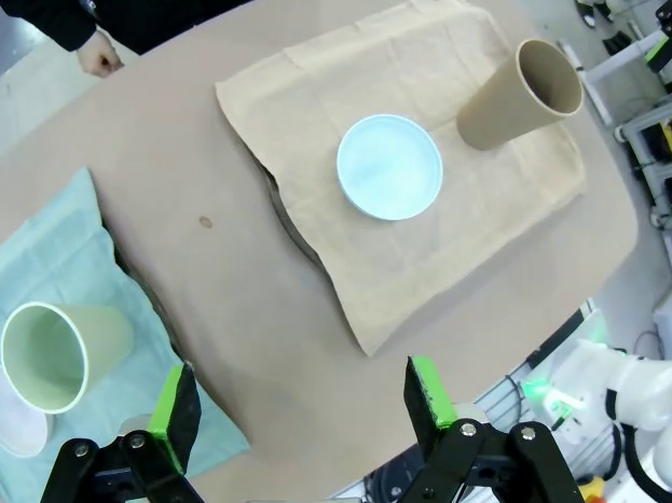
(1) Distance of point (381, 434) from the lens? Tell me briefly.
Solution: Point (381, 434) is at a depth of 43 cm.
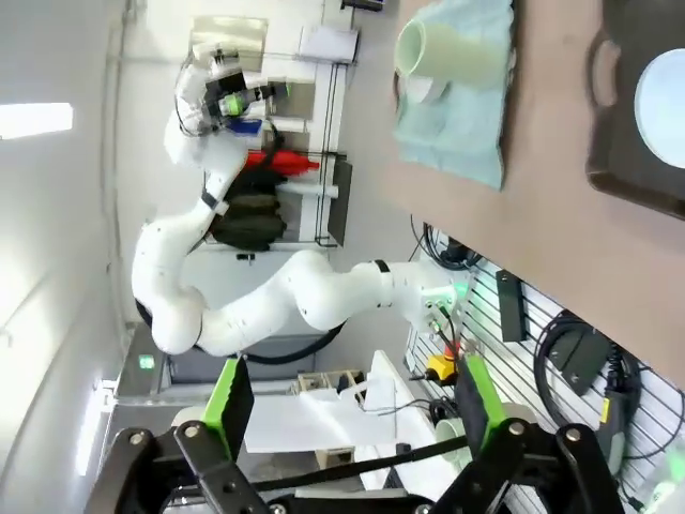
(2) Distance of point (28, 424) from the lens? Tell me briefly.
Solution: Point (28, 424) is at a depth of 174 cm.
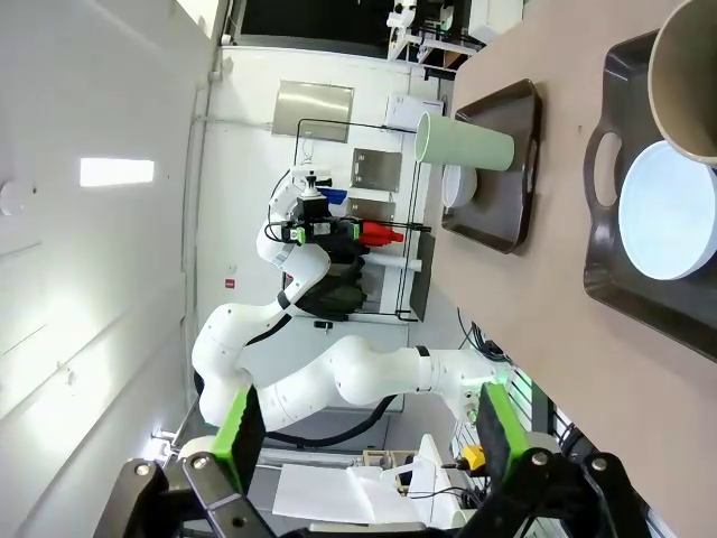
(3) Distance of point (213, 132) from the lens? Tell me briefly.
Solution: Point (213, 132) is at a depth of 403 cm.
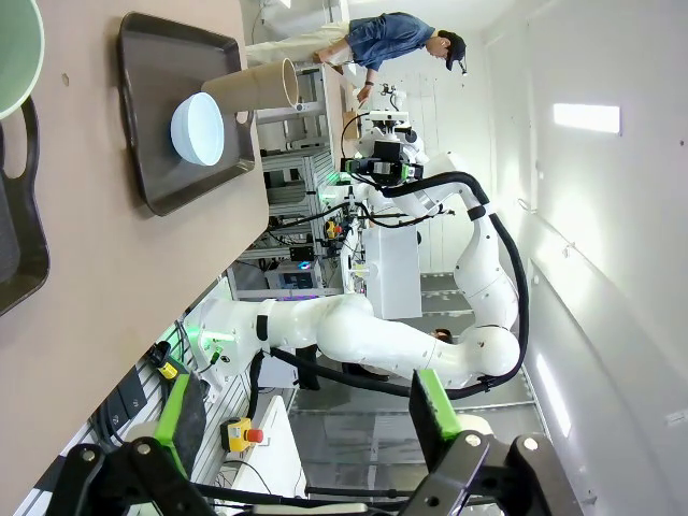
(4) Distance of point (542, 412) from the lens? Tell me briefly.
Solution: Point (542, 412) is at a depth of 324 cm.
